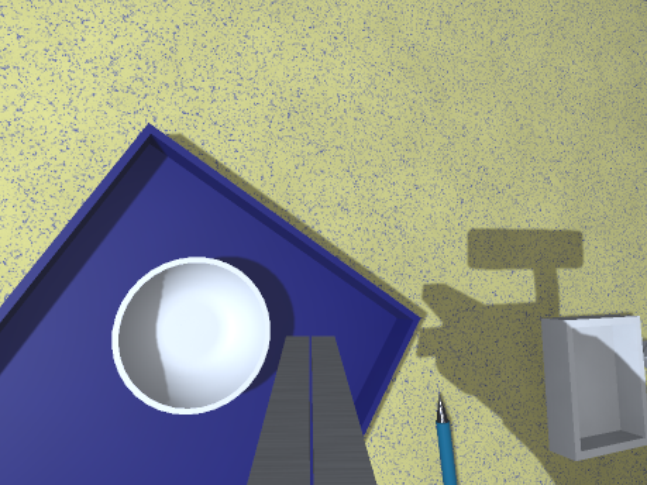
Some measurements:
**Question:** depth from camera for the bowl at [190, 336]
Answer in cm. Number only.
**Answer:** 25.6

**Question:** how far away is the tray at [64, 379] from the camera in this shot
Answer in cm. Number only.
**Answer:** 23.2

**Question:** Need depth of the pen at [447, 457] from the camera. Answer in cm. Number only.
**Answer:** 31.7

